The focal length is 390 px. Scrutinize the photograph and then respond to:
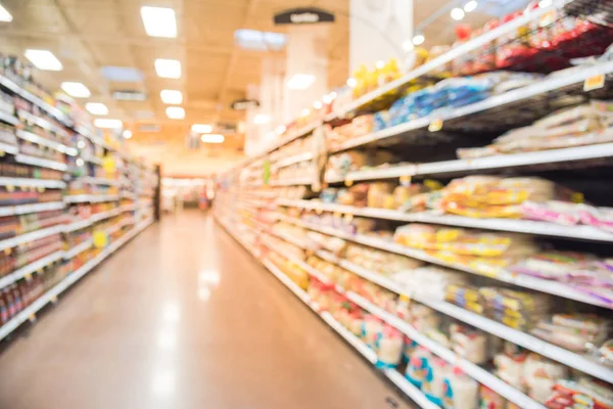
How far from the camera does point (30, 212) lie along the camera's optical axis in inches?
145

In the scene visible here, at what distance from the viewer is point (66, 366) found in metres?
2.76

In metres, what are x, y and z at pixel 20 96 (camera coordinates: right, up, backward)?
(-2.54, 0.96, -3.46)

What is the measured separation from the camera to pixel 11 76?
3238 mm

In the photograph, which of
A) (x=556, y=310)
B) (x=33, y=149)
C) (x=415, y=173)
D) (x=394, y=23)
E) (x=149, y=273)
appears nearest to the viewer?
(x=556, y=310)

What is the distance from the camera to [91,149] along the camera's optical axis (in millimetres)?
6035

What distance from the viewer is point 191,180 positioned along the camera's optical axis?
93.0 ft

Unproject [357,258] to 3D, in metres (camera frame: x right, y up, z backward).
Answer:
(0.42, -0.44, -3.21)

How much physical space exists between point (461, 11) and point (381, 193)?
5.45m

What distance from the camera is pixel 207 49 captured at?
8.98m

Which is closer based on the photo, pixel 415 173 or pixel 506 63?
pixel 506 63

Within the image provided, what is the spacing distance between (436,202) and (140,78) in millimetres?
10922

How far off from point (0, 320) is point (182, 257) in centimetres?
446

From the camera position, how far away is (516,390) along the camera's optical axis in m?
1.74

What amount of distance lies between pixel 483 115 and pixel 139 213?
11.7m

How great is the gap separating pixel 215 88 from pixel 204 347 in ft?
34.9

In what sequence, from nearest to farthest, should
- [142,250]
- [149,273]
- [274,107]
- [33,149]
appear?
1. [33,149]
2. [149,273]
3. [142,250]
4. [274,107]

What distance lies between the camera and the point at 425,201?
7.63 ft

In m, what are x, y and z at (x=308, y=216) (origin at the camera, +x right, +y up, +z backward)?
(0.02, -0.13, -4.39)

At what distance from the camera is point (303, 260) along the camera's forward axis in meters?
4.59

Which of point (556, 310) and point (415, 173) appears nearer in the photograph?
point (556, 310)

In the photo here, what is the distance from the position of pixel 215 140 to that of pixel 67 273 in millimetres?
16410

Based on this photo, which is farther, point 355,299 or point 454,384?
point 355,299
